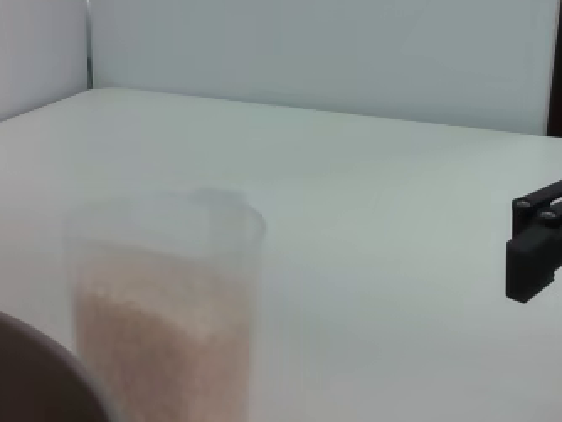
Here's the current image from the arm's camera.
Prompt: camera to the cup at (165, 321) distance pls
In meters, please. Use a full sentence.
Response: Relative to the camera, the cup at (165, 321) sits at a depth of 0.331 m.

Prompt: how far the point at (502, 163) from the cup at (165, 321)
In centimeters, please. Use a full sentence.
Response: The point at (502, 163) and the cup at (165, 321) are 44.1 cm apart.

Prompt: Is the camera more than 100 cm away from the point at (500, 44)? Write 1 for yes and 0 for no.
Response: 0

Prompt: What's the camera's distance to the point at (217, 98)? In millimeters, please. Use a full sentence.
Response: The distance from the camera to the point at (217, 98) is 893 mm.

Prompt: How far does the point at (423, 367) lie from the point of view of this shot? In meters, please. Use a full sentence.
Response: The depth of the point at (423, 367) is 0.435 m.

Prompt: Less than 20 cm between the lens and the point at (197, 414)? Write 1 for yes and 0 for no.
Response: 0

